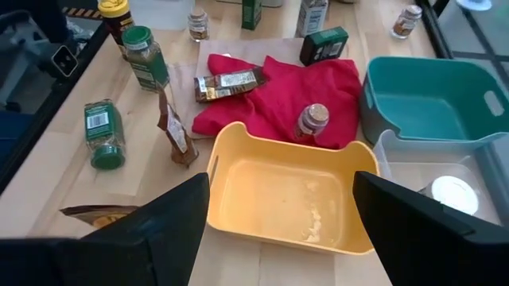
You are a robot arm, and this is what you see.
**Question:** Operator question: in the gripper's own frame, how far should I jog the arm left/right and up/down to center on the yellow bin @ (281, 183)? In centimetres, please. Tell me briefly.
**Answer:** It's 3.0 cm to the right and 13.7 cm down.

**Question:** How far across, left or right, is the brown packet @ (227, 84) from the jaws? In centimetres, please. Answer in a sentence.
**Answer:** The sideways correction needed to align the end effector with the brown packet @ (227, 84) is 5.9 cm to the left.

